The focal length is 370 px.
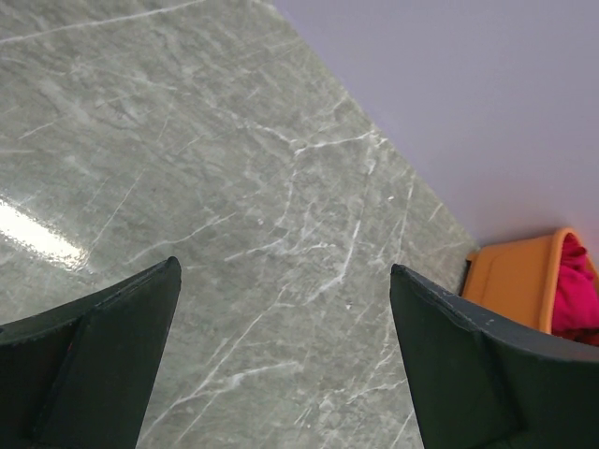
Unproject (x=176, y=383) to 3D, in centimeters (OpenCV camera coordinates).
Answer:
(-12.0, 15.4, 36.0)

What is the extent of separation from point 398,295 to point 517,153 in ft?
1.708

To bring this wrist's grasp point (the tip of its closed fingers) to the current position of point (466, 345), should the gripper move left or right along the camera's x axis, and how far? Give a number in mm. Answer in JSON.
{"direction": "right", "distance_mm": 44}

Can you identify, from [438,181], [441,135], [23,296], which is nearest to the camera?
[23,296]

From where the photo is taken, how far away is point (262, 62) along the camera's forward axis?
1.577ft

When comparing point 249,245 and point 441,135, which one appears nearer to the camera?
point 249,245

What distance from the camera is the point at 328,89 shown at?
549 millimetres

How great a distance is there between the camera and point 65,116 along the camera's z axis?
1.094 ft

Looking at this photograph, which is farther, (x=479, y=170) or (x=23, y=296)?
(x=479, y=170)

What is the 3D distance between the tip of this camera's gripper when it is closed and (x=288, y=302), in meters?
0.313

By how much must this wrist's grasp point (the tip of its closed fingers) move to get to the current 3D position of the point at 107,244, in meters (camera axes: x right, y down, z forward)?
(-0.172, -0.001, 0.190)

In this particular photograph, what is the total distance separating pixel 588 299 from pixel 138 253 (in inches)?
28.53

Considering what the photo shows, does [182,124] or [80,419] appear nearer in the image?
[80,419]

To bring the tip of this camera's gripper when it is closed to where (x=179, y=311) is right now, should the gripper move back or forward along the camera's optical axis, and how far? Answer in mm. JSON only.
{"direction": "forward", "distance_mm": 222}

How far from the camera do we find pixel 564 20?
1.276 ft

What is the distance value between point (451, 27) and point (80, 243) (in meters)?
0.476

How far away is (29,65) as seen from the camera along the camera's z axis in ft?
1.056

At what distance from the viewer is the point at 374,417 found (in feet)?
1.682

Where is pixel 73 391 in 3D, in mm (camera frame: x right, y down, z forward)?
(-50, 37, 81)

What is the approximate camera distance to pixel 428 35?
1.510 feet

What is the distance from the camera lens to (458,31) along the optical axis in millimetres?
442

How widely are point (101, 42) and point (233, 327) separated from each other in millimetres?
324

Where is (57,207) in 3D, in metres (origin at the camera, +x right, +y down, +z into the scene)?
(-0.212, -0.017, 0.320)

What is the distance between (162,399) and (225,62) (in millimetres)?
382

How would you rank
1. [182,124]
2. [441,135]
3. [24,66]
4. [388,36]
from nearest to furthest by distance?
[24,66] < [182,124] < [388,36] < [441,135]

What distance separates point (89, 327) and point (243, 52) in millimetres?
451

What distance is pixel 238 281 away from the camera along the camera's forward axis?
0.415 m
